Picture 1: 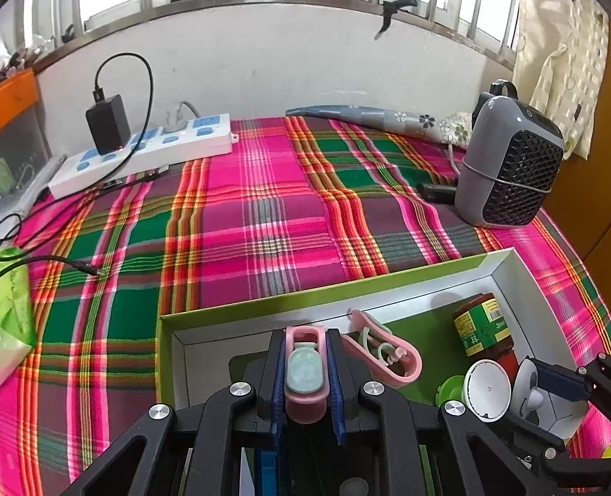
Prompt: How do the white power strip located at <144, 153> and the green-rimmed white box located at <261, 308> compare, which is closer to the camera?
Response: The green-rimmed white box

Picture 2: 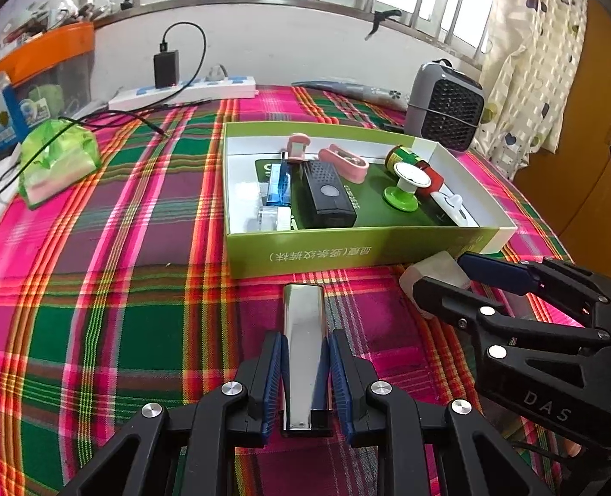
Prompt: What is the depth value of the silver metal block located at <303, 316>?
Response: 12.3 centimeters

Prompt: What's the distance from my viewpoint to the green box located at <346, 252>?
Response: 14.8 centimeters

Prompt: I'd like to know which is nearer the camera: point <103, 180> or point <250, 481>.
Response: Point <250, 481>

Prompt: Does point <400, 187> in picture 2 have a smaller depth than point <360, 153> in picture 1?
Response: Yes

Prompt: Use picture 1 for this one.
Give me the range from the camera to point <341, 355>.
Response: 9.4 centimeters

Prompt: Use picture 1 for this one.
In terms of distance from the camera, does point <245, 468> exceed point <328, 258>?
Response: No

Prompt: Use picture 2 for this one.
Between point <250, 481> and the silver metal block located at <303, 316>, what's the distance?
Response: 8.2 centimeters

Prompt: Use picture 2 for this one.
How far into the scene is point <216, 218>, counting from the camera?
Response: 17.5 centimeters

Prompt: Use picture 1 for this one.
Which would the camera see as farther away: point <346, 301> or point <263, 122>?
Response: Point <263, 122>

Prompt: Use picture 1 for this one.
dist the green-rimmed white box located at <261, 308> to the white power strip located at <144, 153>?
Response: 23.8 centimeters

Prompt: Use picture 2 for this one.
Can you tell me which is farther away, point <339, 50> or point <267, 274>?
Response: Point <339, 50>

